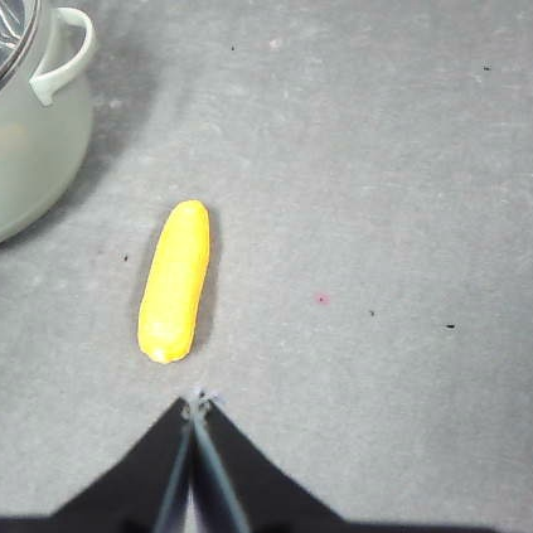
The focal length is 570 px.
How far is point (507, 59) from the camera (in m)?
0.489
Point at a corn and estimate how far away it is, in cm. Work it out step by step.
Location: (174, 281)
Endpoints: (147, 276), (204, 287)
Size in pixels = sqrt((204 - 147)**2 + (287 - 276)**2) = 58 px
Physical size ~ 4.3 cm
Distance = focal length * physical size / size in pixels = 570 * 4.3 / 58 = 42.3 cm
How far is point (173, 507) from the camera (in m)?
0.097
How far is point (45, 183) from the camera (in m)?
0.446
